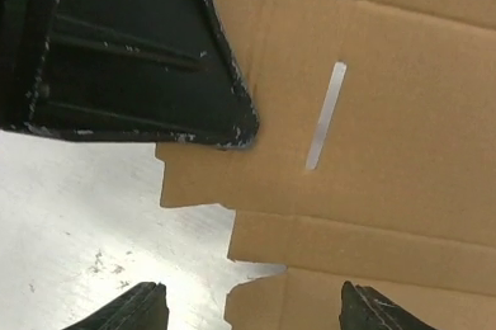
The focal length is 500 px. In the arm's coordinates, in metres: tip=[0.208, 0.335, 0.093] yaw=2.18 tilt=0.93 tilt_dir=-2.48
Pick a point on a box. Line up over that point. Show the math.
Box: at (461, 152)
Where the gripper would land: (255, 267)
Gap right in the image ≈ 0.076 m
Gap up in the image ≈ 0.043 m
Image right, in the arm's axes = (cos(yaw), sin(yaw)) = (cos(2.18), sin(2.18)) = (-0.572, 0.820)
Image up, in the arm's axes = (-sin(yaw), cos(yaw)) = (-0.820, -0.572)
Move = gap right × image right + gap up × image up = 0.076 × (-0.572, 0.820) + 0.043 × (-0.820, -0.572) = (-0.079, 0.038) m
New position = tip + move = (0.208, 0.335) + (-0.079, 0.038) = (0.129, 0.373) m
Distance to move = √((-0.079)² + 0.038²) = 0.088 m
Already lined up (within 0.02 m)? 0.088 ≥ 0.02, so no
